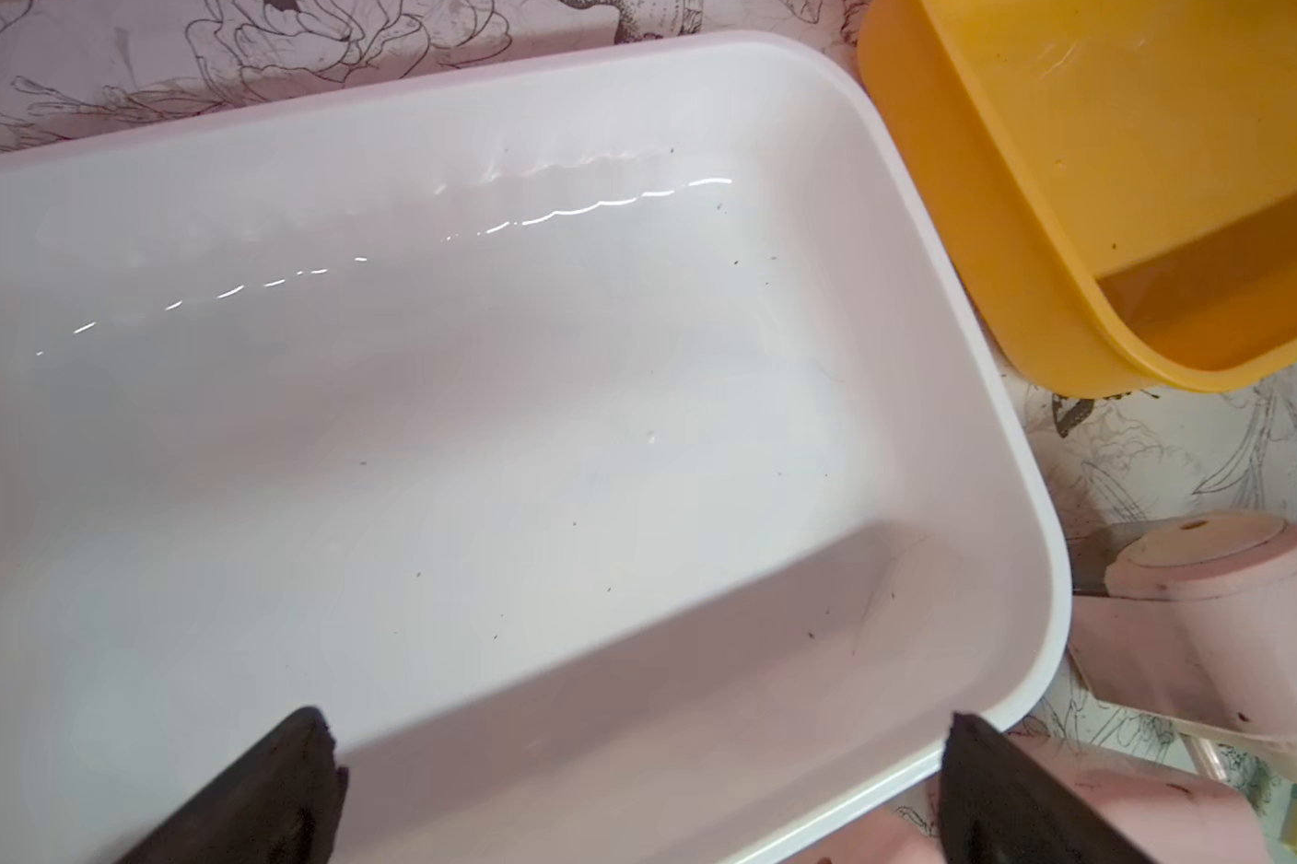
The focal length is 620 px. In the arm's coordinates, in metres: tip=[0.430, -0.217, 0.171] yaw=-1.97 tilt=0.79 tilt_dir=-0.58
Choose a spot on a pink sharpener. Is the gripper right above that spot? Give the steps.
Pink sharpener: pixel (1221, 620)
Spot straight below the gripper: (568, 662)
Error right in the picture ≈ 0.213 m
Error up in the picture ≈ 0.015 m
Picture right, in the arm's axes = (cos(yaw), sin(yaw)) = (cos(-1.97), sin(-1.97)) = (-0.389, -0.921)
Picture up, in the arm's axes = (-sin(yaw), cos(yaw)) = (0.921, -0.389)
Move = error right × picture right + error up × picture up = 0.213 × (-0.389, -0.921) + 0.015 × (0.921, -0.389) = (-0.069, -0.202) m
Goal = tip + move = (0.430, -0.217) + (-0.069, -0.202) = (0.361, -0.419) m
Distance to move = √((-0.069)² + (-0.202)²) = 0.213 m
Lined up (within 0.02 m)? 0.213 ≥ 0.02, so no
